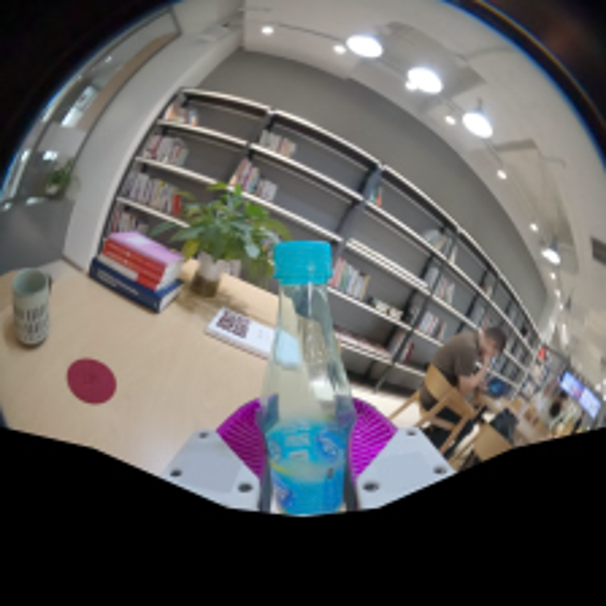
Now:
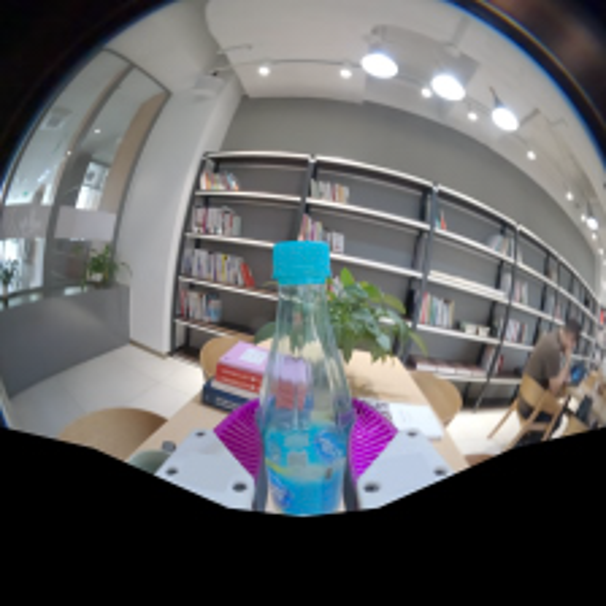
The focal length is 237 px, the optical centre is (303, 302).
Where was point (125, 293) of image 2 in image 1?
[70, 208]
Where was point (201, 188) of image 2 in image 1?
[164, 117]
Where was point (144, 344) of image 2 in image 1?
[72, 261]
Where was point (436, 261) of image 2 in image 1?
[362, 232]
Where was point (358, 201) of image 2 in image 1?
[301, 159]
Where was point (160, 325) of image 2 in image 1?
[90, 243]
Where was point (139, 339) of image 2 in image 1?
[69, 255]
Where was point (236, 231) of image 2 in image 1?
[180, 162]
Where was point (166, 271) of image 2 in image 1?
[108, 190]
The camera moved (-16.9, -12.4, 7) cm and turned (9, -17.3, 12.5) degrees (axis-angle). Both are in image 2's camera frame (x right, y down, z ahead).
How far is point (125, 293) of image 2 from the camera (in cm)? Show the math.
Match in image 1: (70, 208)
Lens distortion: too large to triangulate
Depth by eye: about 190.2 cm
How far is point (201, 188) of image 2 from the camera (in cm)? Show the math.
Match in image 1: (164, 117)
Lens distortion: too large to triangulate
Depth by eye: about 192.9 cm
